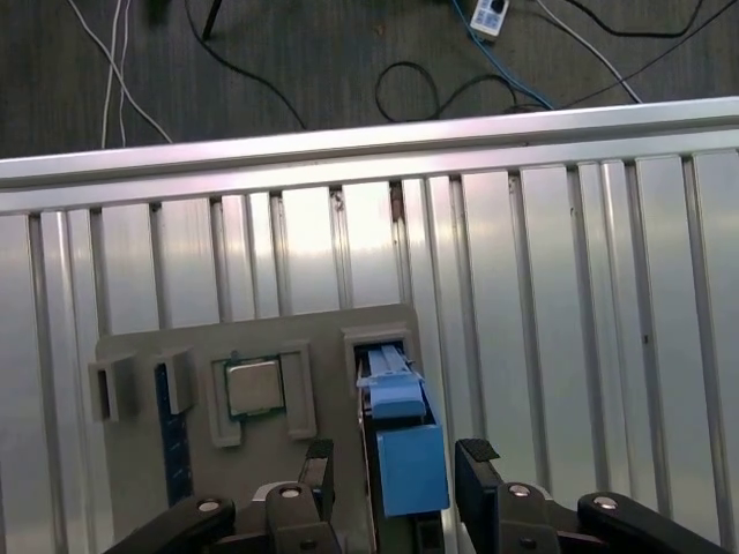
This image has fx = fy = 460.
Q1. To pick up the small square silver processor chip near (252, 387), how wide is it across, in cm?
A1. 3.2 cm or so.

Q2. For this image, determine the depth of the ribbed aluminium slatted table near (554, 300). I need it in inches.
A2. Looks like 12.1 in.

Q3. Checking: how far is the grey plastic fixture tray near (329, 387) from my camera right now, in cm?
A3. Maybe 29.1 cm.

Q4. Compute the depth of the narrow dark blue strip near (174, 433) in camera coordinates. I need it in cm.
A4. Its depth is about 27.7 cm.

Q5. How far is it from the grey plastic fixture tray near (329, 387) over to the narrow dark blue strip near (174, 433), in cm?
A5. approx 9.7 cm

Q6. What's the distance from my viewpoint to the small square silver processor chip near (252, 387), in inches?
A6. 11.1 in, roughly.

